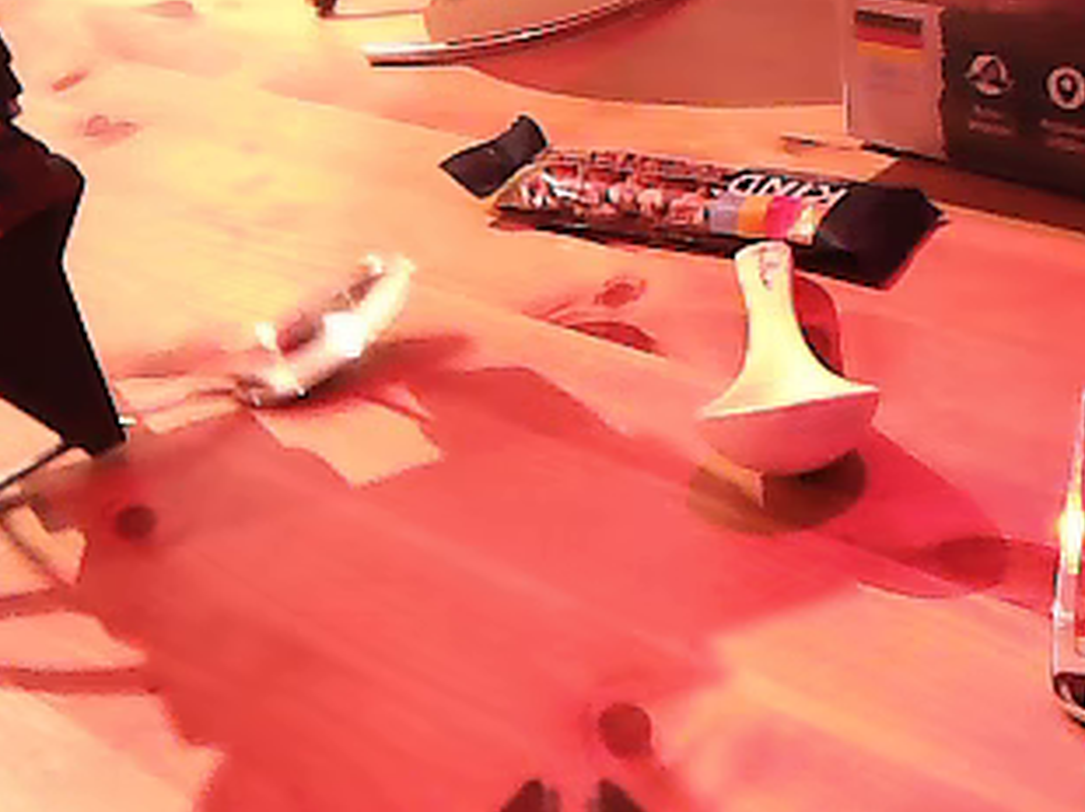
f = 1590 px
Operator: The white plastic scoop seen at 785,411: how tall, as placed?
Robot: 0.034 metres.
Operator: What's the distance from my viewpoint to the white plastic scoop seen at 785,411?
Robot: 0.372 metres.
